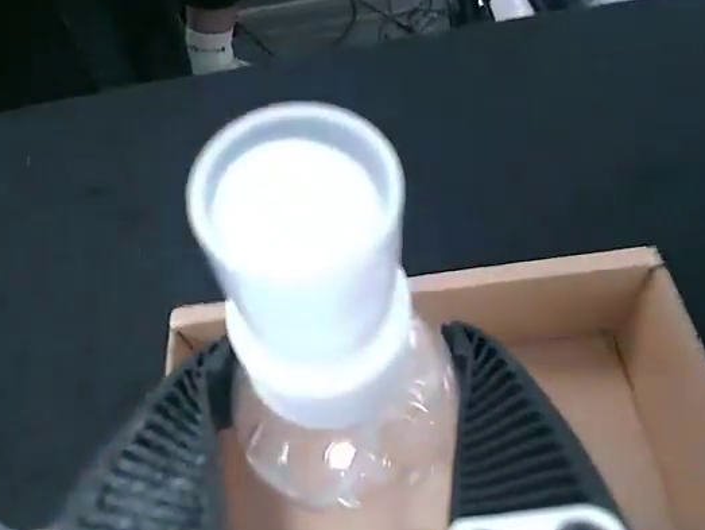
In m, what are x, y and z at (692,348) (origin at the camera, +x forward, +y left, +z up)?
(0.171, -0.096, -0.024)

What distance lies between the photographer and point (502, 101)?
28.4cm

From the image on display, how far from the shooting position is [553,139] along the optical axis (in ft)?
0.888

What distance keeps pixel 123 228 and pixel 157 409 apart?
19.6 cm

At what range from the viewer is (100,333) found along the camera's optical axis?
25.4 centimetres

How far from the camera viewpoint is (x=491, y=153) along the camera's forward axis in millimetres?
272

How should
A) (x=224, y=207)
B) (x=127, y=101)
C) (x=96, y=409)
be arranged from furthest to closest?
(x=127, y=101) > (x=96, y=409) > (x=224, y=207)

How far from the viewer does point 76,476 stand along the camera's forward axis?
0.229 meters

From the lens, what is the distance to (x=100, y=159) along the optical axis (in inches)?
11.76

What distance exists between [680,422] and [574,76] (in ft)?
0.557

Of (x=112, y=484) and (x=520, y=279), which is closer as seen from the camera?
(x=112, y=484)

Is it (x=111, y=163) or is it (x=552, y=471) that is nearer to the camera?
(x=552, y=471)

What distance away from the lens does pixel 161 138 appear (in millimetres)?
300

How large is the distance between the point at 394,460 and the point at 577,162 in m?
0.194

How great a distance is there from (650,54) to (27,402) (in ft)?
1.016

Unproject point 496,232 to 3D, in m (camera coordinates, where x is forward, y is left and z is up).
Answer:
(0.252, -0.060, 0.013)

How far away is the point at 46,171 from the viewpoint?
0.300 m

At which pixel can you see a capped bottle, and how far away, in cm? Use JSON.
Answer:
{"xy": [329, 437], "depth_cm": 10.5}
